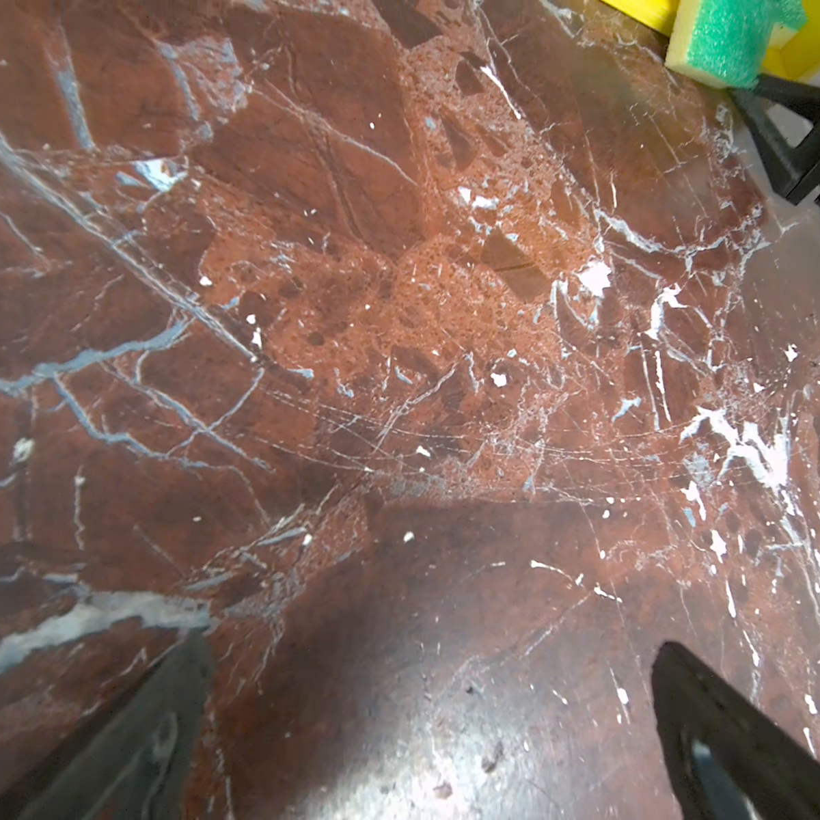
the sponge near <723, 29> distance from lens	28.2cm
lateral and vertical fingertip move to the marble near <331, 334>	left 3.0cm, up 4.2cm
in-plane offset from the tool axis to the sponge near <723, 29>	right 18.3cm, up 15.5cm
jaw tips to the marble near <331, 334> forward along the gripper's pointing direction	7.8cm
